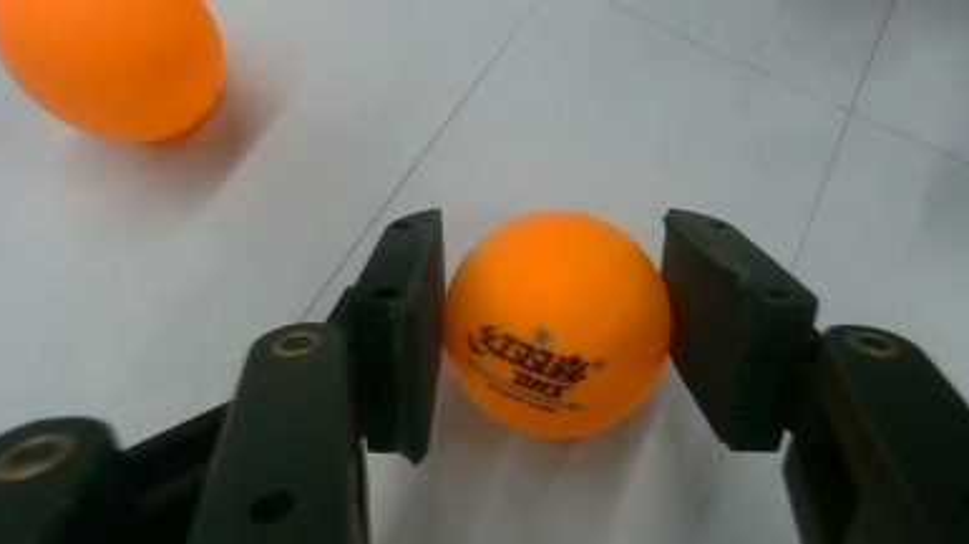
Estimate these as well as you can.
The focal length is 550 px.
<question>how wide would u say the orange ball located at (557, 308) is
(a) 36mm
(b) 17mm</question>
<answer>a</answer>
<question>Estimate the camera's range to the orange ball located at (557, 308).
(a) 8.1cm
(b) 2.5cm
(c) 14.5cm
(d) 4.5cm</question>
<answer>a</answer>
